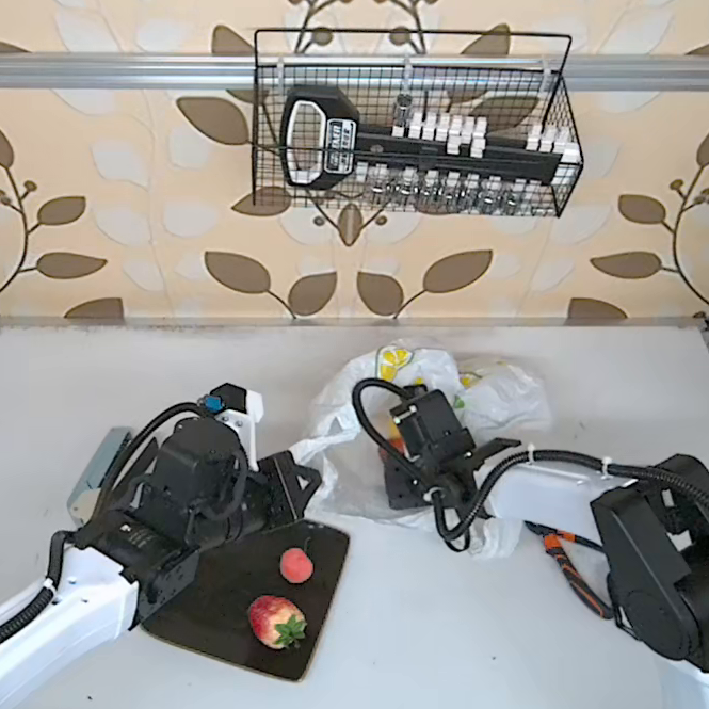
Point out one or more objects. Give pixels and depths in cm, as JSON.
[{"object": "red fake strawberry", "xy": [278, 624], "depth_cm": 86.2}, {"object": "small red fake fruit", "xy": [295, 564], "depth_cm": 92.8}, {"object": "black tool in basket", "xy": [325, 141], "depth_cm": 85.8}]
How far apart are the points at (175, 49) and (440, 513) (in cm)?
62.5
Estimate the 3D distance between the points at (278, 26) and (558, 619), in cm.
76.5
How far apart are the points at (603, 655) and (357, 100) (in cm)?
68.5
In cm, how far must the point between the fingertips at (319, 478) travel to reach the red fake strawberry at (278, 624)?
17.5
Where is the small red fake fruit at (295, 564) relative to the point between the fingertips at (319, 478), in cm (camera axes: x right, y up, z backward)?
-2.5, -11.3, -10.9
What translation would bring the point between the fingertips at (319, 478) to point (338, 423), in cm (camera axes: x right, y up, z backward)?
2.2, 5.6, -3.4
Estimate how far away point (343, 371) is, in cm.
89.4
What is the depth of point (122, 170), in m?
1.063
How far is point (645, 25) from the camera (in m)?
0.905
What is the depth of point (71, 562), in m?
0.581
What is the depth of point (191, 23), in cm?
91.5
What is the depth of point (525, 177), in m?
0.872
